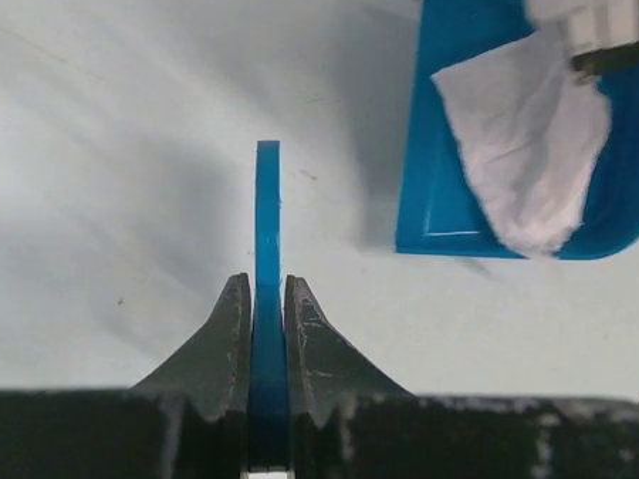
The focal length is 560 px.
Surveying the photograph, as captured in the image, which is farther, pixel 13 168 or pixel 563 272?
pixel 563 272

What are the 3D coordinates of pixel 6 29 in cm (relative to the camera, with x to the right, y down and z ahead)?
(-14.9, -10.0, 24.6)

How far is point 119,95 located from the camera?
0.260 m

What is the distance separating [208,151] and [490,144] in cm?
14.0

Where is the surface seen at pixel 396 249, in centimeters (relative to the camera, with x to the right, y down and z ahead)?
(4.0, 0.5, 29.0)

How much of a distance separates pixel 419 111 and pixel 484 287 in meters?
0.104

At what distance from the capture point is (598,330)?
32.7 centimetres

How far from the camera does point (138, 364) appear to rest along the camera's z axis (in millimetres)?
285

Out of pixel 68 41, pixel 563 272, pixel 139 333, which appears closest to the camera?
pixel 68 41

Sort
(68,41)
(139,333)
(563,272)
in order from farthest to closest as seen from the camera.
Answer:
(563,272), (139,333), (68,41)

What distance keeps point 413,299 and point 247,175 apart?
11.2cm

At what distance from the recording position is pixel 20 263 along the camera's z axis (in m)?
0.266

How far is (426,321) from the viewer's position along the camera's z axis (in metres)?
0.308

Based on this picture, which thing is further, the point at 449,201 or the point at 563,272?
the point at 563,272

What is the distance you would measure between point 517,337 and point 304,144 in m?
0.161

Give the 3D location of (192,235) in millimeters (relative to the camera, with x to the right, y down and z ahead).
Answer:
(-65, -3, 278)

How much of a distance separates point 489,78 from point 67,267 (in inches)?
9.01

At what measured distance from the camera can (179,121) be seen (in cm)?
26.7

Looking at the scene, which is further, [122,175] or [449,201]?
[449,201]

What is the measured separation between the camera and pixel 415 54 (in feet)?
0.907

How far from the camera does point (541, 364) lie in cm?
32.4

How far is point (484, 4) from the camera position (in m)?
0.271

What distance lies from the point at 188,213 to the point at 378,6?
142 mm
